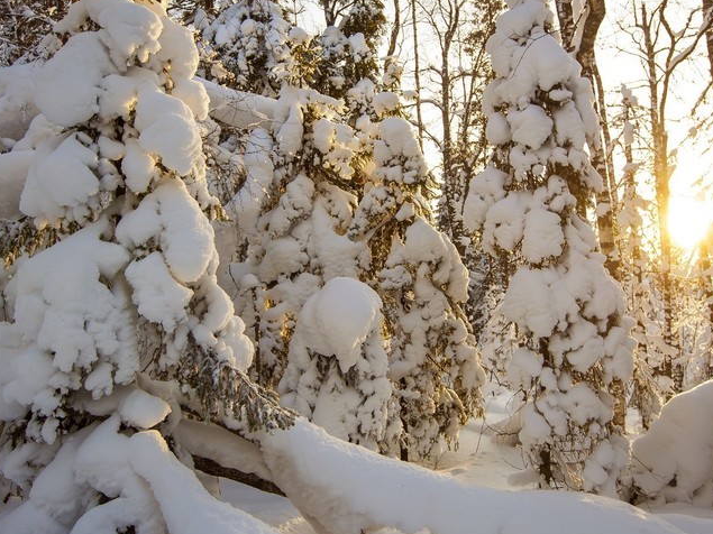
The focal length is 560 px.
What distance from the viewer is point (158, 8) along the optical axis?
4974 mm

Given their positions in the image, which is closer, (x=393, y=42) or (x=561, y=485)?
(x=561, y=485)

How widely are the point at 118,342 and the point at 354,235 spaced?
5.75 metres

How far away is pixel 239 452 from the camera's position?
16.8ft

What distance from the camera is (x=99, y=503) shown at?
13.7 feet

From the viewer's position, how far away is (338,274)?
30.4ft

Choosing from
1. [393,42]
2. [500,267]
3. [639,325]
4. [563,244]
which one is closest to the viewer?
[563,244]

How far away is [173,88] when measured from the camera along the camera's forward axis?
486cm

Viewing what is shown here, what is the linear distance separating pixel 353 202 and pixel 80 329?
659 cm

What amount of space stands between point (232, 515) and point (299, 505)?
1071 mm

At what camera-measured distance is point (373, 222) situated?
971cm

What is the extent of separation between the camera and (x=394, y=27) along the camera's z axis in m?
20.4

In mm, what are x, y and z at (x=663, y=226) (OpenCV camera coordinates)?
(8175, -1100, 15158)

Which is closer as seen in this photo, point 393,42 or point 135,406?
point 135,406

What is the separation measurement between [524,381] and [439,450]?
3.72 meters

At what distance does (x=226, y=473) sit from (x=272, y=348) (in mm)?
4081

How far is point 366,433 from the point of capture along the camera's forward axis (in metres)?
8.27

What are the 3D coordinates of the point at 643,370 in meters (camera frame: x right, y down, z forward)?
(4.31, 1.56, 8.57)

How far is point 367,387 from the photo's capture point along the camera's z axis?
8.28 m

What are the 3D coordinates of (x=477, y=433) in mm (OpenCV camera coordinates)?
(3210, 4421, 15044)

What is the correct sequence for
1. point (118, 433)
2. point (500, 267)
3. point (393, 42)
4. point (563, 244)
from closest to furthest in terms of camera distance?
1. point (118, 433)
2. point (563, 244)
3. point (500, 267)
4. point (393, 42)

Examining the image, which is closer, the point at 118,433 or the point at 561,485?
the point at 118,433

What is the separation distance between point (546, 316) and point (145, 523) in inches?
224
